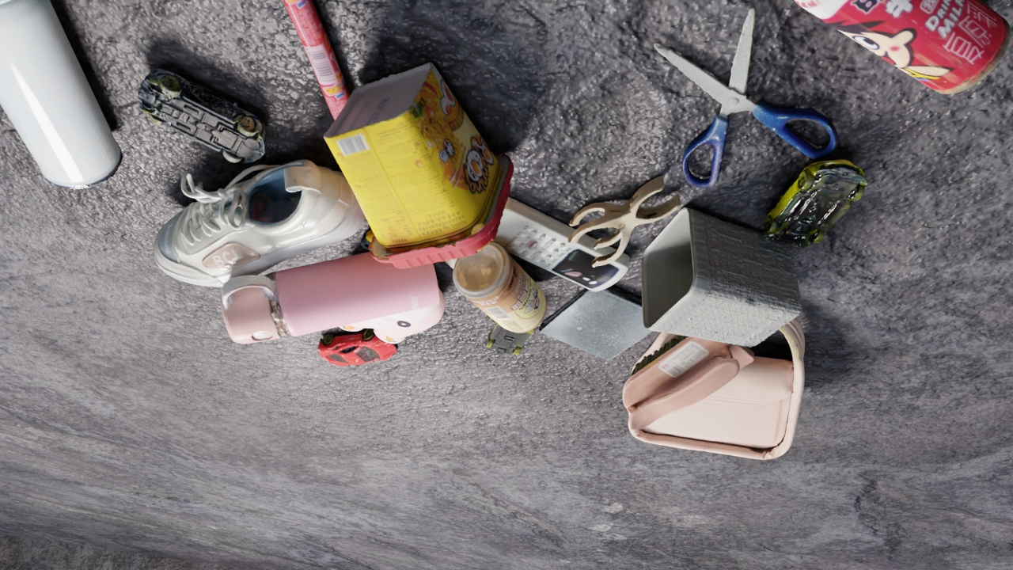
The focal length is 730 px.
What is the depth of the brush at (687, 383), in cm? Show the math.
Opposite edges: (626, 411), (748, 351)
Actual size across the view ~ 13.8 cm
Size in pixels = sqrt((748 - 626)**2 + (411 - 351)**2) = 136 px
Depth = focal length * actual size / size in pixels = 730 * 13.8 / 136 = 74.1 cm
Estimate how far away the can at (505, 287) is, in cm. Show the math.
Opposite edges: (460, 257), (531, 332)
Actual size across the view ~ 10.3 cm
Size in pixels = sqrt((531 - 460)**2 + (332 - 257)**2) = 103 px
Depth = focal length * actual size / size in pixels = 730 * 10.3 / 103 = 73.0 cm
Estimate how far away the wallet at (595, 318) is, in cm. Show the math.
Opposite edges: (564, 343), (634, 295)
Actual size across the view ~ 9.4 cm
Size in pixels = sqrt((634 - 564)**2 + (343 - 295)**2) = 85 px
Depth = focal length * actual size / size in pixels = 730 * 9.4 / 85 = 80.7 cm
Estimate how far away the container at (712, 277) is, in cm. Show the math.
Opposite edges: (642, 279), (797, 279)
Actual size across the view ~ 14.2 cm
Size in pixels = 797 - 642 = 155 px
Depth = focal length * actual size / size in pixels = 730 * 14.2 / 155 = 66.9 cm
